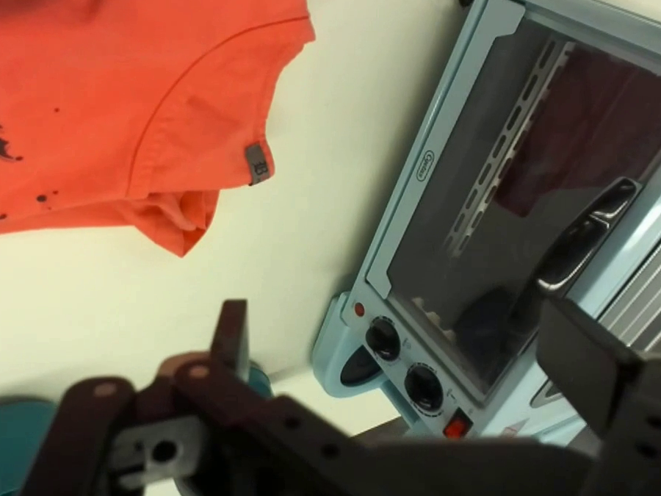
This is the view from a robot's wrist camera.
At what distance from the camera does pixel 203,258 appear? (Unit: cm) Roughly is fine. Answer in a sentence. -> In this image, the depth of pixel 203,258 is roughly 41 centimetres.
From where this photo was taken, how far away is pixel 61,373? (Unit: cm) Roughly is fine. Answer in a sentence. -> From the lens, pixel 61,373 is about 41 centimetres away.
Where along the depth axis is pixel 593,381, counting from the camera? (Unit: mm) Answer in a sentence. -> The camera is separated from pixel 593,381 by 136 millimetres.
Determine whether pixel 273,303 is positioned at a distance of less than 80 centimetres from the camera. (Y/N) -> Y
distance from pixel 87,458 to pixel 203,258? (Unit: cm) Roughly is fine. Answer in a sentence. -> Between pixel 87,458 and pixel 203,258, the distance is 33 centimetres.
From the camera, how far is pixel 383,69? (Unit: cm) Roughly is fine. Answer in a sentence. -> Along the camera's viewing axis, pixel 383,69 is 40 centimetres out.
